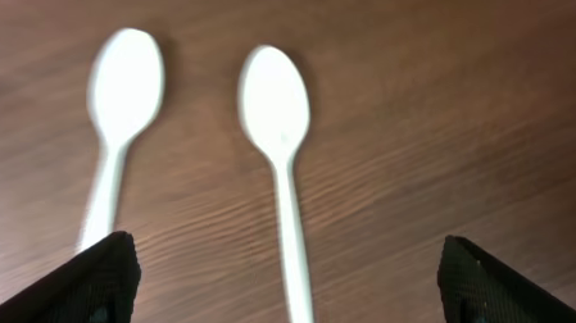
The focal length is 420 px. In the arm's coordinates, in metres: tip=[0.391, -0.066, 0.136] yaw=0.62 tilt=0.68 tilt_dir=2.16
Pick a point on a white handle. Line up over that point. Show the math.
White handle: at (293, 244)
Where the gripper would land: (280, 226)
Offset right in the picture ~ 0.007 m
Offset up in the picture ~ -0.009 m
Picture right, in the arm's axes = (cos(yaw), sin(yaw)) = (cos(0.62), sin(0.62)) = (0.814, 0.581)
Picture up, in the arm's axes = (-sin(yaw), cos(yaw)) = (-0.581, 0.814)
Move = offset right * picture right + offset up * picture up = 0.007 * (0.814, 0.581) + (-0.009) * (-0.581, 0.814) = (0.011, -0.003) m
Goal = tip + move = (0.391, -0.066) + (0.011, -0.003) = (0.402, -0.069) m
Length of the move = sqrt(0.011**2 + (-0.003)**2) = 0.011 m
Lined up before moving (within 0.02 m)? 0.011 < 0.02, so yes
